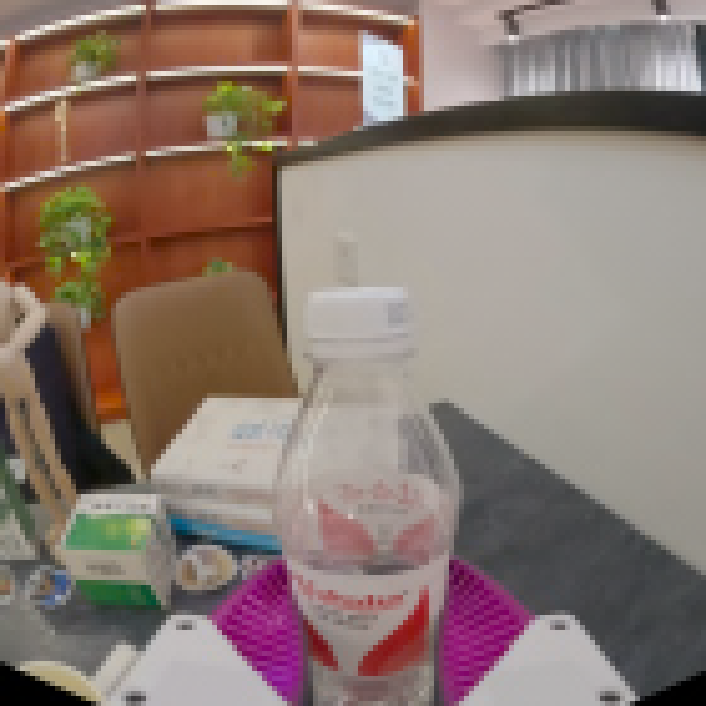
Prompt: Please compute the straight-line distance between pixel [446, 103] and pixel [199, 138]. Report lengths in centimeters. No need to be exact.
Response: ~148 centimeters.

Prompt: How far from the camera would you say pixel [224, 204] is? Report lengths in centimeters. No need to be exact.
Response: ~226 centimeters.

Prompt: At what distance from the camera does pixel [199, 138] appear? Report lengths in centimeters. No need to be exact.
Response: ~208 centimeters.

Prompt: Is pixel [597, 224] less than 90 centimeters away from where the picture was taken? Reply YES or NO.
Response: YES.

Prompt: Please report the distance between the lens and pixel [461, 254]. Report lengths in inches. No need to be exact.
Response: ~23 inches.

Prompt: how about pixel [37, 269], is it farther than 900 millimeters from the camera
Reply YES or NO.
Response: YES.

